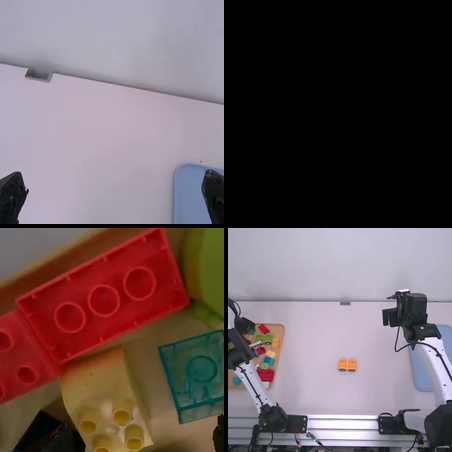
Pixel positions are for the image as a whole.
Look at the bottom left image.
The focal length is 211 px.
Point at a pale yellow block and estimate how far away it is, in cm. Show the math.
Pixel: (105, 398)
Opposite edges: (70, 417), (136, 396)
Size in pixels = sqrt((136 - 70)^2 + (417 - 396)^2) = 69 px
Physical size: about 3.3 cm
Distance = focal length * physical size / size in pixels = 211 * 3.3 / 69 = 10.1 cm
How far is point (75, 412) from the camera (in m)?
0.099
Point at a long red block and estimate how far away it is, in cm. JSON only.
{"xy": [104, 299], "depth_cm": 8.9}
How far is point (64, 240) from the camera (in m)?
0.092
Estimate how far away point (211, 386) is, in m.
0.097
